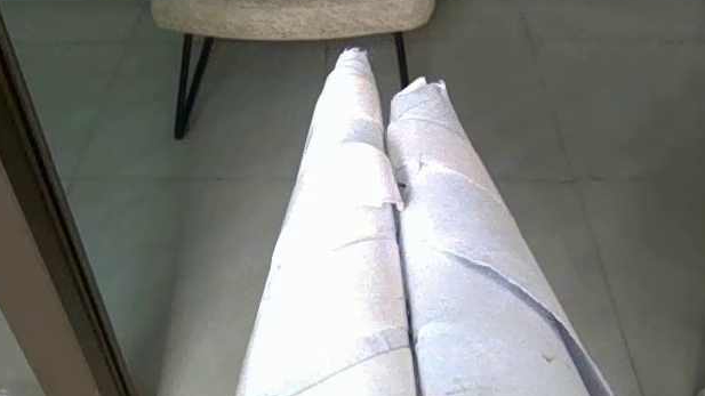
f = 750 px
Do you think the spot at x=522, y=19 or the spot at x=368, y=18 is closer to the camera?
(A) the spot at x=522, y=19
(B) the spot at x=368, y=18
B
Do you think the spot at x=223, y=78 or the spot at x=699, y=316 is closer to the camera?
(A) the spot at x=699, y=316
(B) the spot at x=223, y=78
A
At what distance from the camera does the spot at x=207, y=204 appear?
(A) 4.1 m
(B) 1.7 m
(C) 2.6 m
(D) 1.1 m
B
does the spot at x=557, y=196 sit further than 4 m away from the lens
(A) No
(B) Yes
A
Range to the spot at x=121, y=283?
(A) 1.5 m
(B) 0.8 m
A
